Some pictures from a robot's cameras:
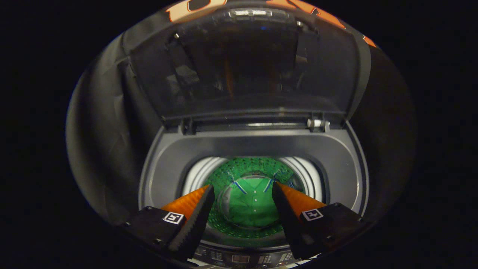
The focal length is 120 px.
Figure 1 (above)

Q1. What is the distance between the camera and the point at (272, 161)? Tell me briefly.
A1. 8.2 inches from the camera.

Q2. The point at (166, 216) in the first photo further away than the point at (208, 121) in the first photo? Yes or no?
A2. no

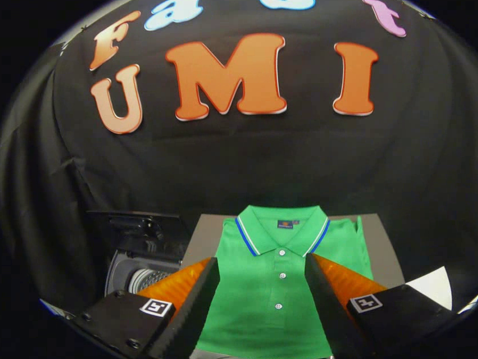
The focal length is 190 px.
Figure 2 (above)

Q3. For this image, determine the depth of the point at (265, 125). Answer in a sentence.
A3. It's 25.9 inches away.

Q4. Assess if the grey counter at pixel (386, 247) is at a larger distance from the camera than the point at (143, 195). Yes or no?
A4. no

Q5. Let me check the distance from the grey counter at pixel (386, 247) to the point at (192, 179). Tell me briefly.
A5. About 31.8 inches.

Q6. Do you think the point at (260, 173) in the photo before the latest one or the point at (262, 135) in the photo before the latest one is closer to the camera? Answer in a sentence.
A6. The closer one is the point at (262, 135) in the photo before the latest one.

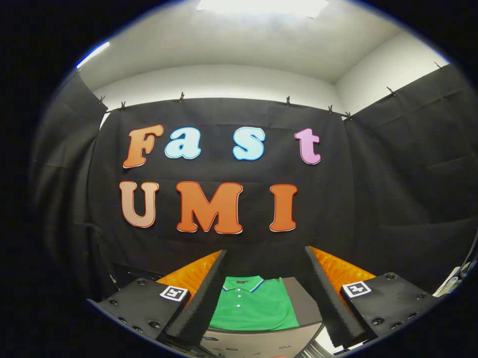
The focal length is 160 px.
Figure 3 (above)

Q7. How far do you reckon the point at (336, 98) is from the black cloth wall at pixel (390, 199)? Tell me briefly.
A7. Roughly 80.6 inches in a straight line.

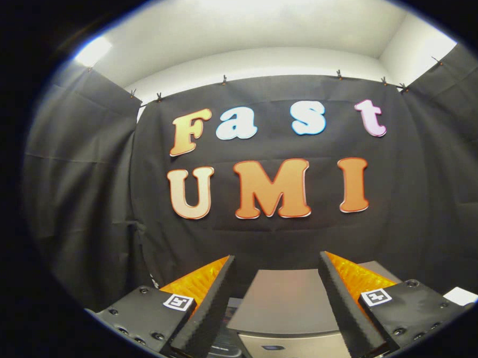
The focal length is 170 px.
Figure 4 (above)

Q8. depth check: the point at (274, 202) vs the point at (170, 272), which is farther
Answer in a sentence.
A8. It would be the point at (170, 272).

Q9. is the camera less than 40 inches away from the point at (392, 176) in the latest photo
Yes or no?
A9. yes

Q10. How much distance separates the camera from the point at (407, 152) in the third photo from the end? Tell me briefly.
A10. About 22.9 inches from the camera.

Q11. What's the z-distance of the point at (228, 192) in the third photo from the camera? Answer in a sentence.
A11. It's about 39.6 inches away.

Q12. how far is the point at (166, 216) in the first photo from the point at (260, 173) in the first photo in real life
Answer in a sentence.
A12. My estimate is 6.8 inches.

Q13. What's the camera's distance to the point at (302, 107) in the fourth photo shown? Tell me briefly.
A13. 33.2 inches, roughly.

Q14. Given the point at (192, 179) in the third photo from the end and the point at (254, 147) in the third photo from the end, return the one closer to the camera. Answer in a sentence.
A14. That would be the point at (254, 147) in the third photo from the end.

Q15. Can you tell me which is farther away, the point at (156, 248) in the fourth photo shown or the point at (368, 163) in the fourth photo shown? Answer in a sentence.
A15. I'd go with the point at (156, 248) in the fourth photo shown.

